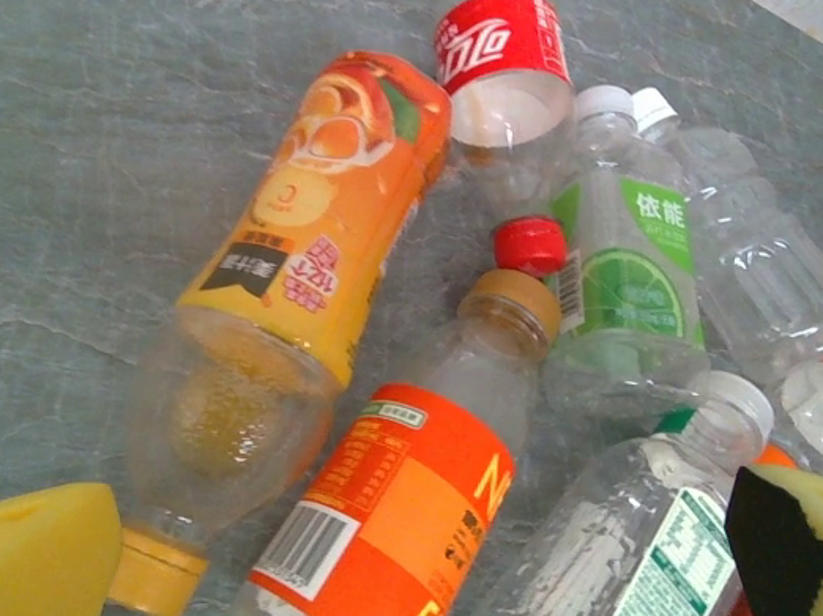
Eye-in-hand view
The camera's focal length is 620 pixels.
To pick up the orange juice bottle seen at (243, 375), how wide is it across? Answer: Around 2.3 inches, I'd say.
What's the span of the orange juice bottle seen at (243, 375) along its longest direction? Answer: I'd guess 7.8 inches.
